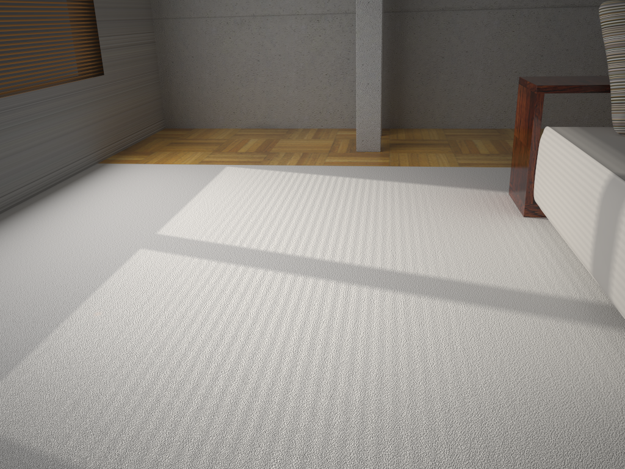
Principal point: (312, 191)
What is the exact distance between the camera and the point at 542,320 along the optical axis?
198cm

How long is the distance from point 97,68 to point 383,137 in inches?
103

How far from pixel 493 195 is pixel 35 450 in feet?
8.93

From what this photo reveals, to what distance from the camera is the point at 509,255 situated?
2.51 metres

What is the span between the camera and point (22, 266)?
2.54 meters

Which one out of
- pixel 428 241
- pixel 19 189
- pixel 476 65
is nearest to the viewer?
pixel 428 241

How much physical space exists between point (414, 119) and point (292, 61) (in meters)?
1.31

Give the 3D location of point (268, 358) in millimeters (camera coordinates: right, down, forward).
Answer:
(-148, 561, 1808)

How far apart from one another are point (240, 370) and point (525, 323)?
3.41ft

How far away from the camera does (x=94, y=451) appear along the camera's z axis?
144cm

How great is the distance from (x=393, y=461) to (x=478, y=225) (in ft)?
5.62

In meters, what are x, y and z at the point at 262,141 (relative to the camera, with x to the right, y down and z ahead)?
(-0.45, -0.46, 4.94)

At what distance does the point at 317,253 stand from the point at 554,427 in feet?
4.37

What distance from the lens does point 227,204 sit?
330cm

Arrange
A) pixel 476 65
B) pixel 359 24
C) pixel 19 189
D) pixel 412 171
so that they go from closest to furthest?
1. pixel 19 189
2. pixel 412 171
3. pixel 359 24
4. pixel 476 65

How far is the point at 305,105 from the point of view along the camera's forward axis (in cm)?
536

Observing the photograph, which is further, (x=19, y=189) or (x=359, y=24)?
(x=359, y=24)

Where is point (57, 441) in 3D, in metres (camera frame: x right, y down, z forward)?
(-0.70, 0.69, 1.48)

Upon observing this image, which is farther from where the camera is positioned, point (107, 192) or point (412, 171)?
point (412, 171)

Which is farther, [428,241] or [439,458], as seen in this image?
[428,241]

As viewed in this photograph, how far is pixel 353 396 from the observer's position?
5.32 feet

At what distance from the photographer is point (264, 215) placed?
10.2 ft

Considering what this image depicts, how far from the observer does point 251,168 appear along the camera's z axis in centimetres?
407
